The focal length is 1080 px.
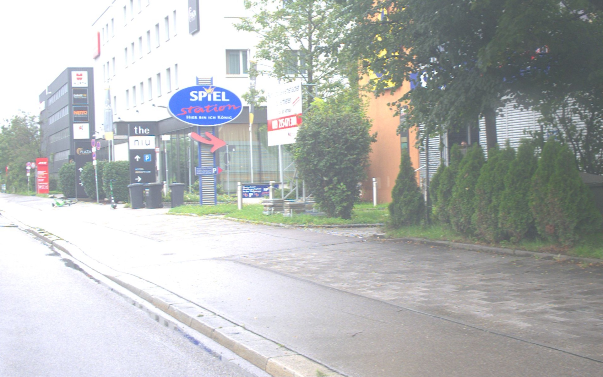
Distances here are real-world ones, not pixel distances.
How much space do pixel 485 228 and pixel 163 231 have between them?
13.0 meters

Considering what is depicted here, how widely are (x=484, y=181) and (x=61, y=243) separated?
44.6ft

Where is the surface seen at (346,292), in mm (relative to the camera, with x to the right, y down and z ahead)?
(545, 1240, 12503)

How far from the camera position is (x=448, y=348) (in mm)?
8459

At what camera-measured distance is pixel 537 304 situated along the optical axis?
10467 mm

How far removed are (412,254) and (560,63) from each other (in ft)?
15.0

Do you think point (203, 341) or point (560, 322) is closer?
point (560, 322)

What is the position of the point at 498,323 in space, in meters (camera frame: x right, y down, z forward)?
(1.76, 1.22, 9.51)

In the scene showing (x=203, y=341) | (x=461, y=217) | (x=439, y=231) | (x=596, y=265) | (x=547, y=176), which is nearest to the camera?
(x=203, y=341)

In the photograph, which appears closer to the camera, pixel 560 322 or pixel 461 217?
pixel 560 322

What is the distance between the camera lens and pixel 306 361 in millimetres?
8239

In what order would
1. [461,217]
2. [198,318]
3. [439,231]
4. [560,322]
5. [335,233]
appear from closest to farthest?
[560,322] → [198,318] → [461,217] → [439,231] → [335,233]

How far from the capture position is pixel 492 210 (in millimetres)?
15392

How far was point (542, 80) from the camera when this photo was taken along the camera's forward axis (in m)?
18.6

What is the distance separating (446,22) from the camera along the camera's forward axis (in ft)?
55.9

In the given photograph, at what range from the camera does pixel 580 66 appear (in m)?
18.6

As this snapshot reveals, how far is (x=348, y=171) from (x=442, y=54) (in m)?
5.54

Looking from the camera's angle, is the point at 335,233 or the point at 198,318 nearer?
the point at 198,318

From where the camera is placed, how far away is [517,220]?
14.6 m

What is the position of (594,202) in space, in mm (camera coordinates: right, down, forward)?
(3650, 214, 13322)

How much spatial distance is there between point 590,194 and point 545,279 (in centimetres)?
160

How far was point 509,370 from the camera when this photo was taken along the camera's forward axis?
757 centimetres

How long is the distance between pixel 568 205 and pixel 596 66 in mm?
6102
